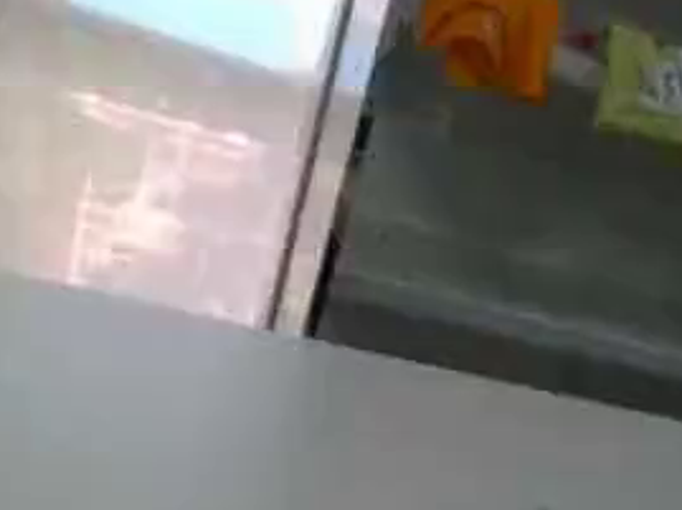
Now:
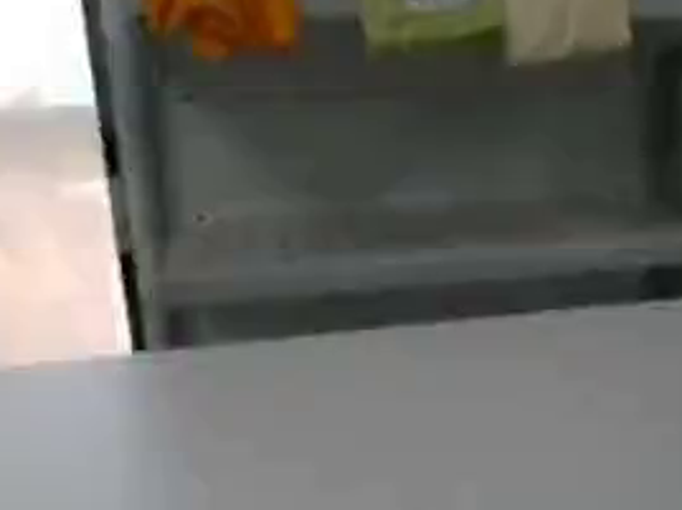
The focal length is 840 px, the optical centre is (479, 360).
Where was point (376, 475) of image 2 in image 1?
out of view
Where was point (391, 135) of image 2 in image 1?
[540, 195]
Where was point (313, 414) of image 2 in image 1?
[667, 497]
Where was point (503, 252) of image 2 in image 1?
[635, 344]
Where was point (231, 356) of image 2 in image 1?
[537, 403]
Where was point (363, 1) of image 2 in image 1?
[607, 82]
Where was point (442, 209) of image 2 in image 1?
[563, 278]
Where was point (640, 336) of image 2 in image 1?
out of view
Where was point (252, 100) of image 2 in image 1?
[430, 120]
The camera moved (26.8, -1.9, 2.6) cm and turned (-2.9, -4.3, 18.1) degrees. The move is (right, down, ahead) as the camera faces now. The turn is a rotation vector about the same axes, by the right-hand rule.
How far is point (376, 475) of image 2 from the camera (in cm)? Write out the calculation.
Match in image 1: out of view, so can't triangulate
Estimated depth ≈ 40.9 cm
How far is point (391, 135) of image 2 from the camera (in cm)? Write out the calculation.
Match in image 1: (540, 195)
Lens distortion: small
Corrected for the turn = (540, 195) rotated by (2.9, 4.3, -18.1) degrees = (542, 129)
Disparity in x = 542 - 391 = 151 px
Pixels from centre = 542 - 479 = 63 px
Depth = (focal length × move right - pixels from centre × move ahead) / disparity = (840 × 26.8 - 63 × 2.6) / 151 = (22512 - 163.8) / 151 = 22348.2 / 151 = 148.0 cm
